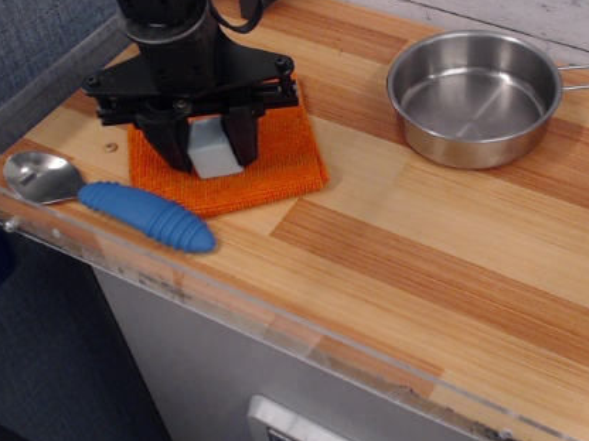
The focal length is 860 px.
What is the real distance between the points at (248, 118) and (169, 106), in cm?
4.1
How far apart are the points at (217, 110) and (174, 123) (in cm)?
3.1
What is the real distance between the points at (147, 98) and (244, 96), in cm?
4.8
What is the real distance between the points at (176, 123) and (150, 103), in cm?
2.8
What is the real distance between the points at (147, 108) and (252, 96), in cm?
5.3
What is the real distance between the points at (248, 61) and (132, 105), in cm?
6.5
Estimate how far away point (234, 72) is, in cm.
42.3
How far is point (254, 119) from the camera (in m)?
0.435
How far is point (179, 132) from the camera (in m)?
0.459
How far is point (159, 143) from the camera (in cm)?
44.3
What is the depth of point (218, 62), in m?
0.427
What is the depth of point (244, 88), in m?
0.431
